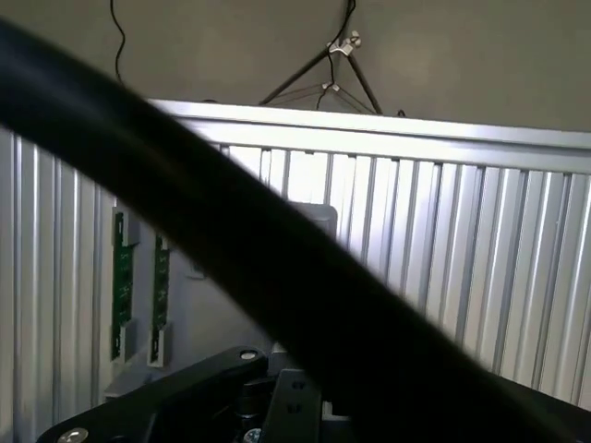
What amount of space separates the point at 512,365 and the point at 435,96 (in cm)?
98.9

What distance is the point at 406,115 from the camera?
3.768 ft

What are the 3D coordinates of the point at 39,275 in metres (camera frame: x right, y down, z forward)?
(-0.251, 0.049, 0.353)

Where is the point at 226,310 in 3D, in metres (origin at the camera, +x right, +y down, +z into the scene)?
(-0.064, 0.080, 0.340)

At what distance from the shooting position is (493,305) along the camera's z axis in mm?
345

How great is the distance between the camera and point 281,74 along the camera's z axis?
1.146 meters

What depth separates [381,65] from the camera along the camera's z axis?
1141 millimetres

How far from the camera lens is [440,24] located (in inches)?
44.61

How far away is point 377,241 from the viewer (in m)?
0.343

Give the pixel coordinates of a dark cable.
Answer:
[278,278]

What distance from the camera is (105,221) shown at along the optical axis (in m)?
0.347

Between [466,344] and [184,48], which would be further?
[184,48]

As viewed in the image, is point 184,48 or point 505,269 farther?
point 184,48

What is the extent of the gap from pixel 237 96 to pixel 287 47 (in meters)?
0.220

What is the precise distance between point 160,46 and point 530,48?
1.174 m

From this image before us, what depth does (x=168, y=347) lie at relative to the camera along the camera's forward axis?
33.6cm

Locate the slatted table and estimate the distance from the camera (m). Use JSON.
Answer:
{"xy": [462, 268], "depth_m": 0.343}

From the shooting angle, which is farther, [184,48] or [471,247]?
[184,48]

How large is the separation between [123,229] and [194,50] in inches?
40.44
